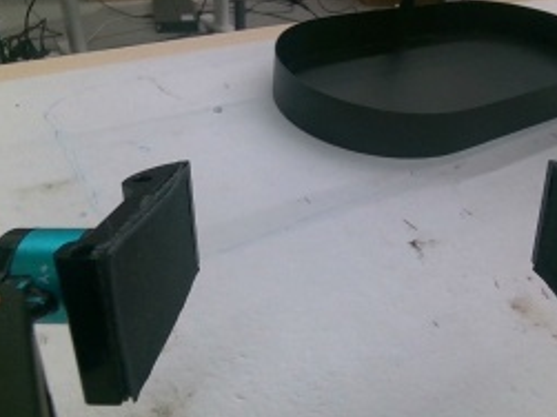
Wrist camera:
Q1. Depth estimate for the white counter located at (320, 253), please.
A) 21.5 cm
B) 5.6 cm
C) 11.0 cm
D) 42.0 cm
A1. A)

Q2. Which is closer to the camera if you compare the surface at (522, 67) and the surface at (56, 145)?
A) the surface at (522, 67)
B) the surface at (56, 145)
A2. B)

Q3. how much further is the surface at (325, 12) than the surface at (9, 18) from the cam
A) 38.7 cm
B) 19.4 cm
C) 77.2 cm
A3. A)

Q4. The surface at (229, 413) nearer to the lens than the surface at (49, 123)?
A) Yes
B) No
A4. A)

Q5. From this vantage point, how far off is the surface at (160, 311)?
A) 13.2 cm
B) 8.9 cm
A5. B)

